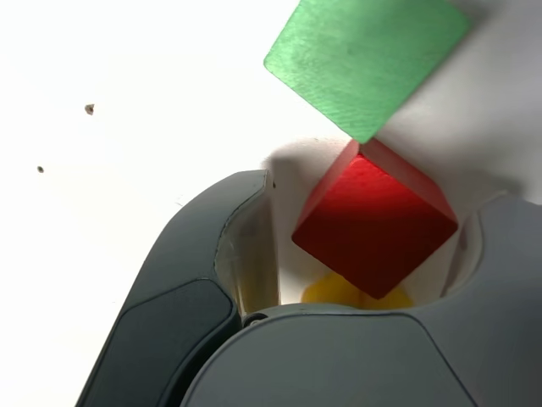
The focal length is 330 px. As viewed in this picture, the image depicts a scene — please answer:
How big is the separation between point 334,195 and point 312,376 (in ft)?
0.22

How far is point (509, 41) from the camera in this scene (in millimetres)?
111

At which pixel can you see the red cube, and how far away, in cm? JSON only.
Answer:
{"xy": [373, 225], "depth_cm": 11.1}

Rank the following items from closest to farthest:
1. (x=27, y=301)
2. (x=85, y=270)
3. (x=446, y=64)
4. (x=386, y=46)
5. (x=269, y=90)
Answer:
(x=386, y=46) < (x=446, y=64) < (x=269, y=90) < (x=85, y=270) < (x=27, y=301)

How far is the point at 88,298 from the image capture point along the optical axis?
0.23 meters

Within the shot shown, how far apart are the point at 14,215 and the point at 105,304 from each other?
0.08 meters

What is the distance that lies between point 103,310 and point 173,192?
119 mm

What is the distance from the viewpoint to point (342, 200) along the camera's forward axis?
0.11 m

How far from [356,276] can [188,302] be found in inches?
2.81

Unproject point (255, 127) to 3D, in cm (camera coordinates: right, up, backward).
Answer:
(-0.6, 3.4, -14.8)

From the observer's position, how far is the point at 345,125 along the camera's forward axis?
4.03 inches

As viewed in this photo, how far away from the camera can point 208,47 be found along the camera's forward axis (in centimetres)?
13.9

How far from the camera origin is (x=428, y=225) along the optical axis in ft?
0.35

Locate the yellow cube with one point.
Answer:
(351, 292)

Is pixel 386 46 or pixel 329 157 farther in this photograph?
pixel 329 157

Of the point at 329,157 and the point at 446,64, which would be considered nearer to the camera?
the point at 446,64

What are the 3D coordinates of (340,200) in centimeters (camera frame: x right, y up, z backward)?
(2.4, 0.1, -11.1)

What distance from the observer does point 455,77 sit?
119mm

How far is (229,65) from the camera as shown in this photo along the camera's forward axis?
14.0 centimetres

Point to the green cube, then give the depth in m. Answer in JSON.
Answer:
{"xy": [364, 55], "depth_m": 0.094}
